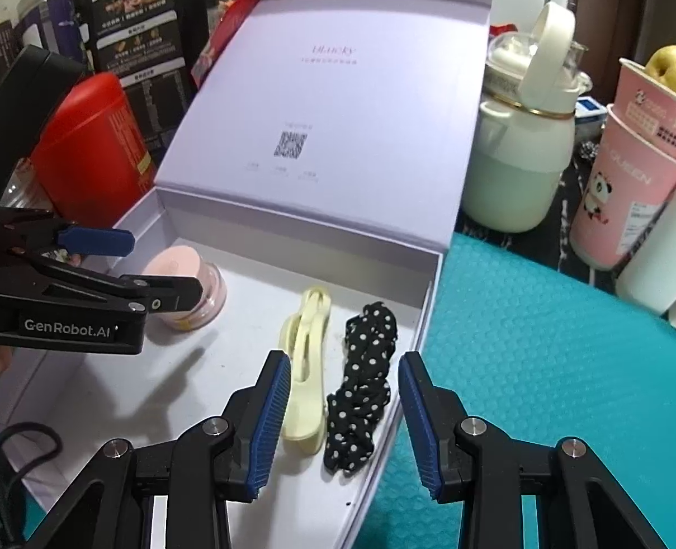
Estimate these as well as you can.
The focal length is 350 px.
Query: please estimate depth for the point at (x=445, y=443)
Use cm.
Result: 7.4 centimeters
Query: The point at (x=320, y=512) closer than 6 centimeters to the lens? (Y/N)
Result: N
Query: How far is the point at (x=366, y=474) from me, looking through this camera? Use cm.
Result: 15.7 centimeters
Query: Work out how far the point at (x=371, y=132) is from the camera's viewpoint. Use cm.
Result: 20.0 centimeters
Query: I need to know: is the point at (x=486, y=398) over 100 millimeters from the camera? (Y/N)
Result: Y
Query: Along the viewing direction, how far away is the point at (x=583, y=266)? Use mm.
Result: 253 millimeters
